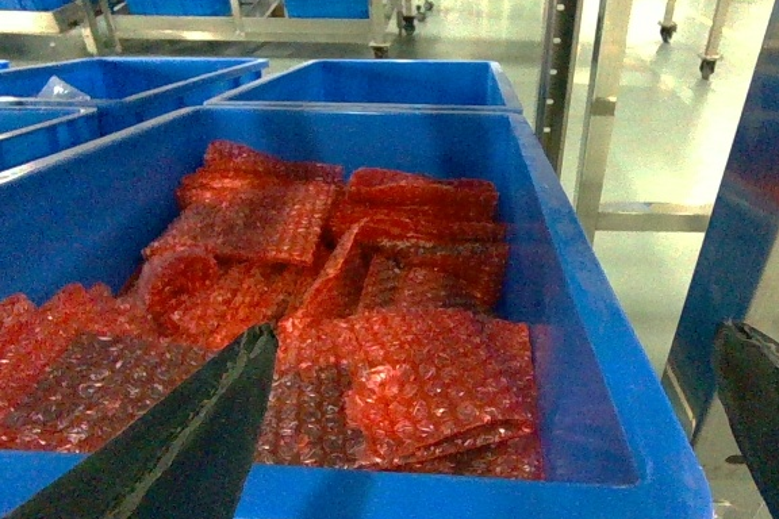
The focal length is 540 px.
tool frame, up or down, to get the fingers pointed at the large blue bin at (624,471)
The gripper should go down.
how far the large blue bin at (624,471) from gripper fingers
About 67 mm straight-line.
